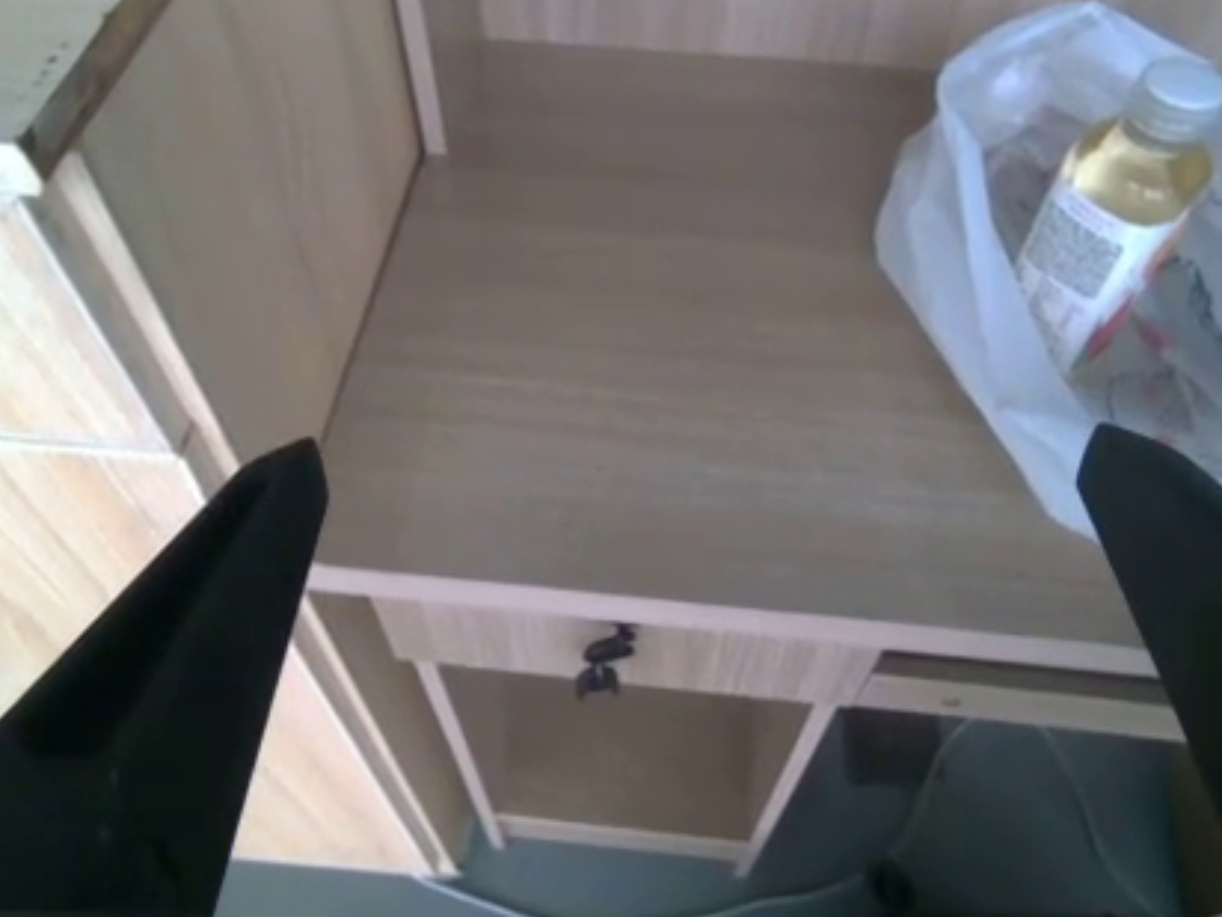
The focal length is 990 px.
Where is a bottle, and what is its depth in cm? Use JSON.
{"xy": [1137, 164], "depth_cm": 44.2}
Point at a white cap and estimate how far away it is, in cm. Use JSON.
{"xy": [1178, 99], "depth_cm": 41.8}
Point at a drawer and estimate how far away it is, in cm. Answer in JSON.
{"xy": [710, 663], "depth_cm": 55.7}
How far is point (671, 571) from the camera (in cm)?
47.9
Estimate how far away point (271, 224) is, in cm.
42.9
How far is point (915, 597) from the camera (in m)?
0.471
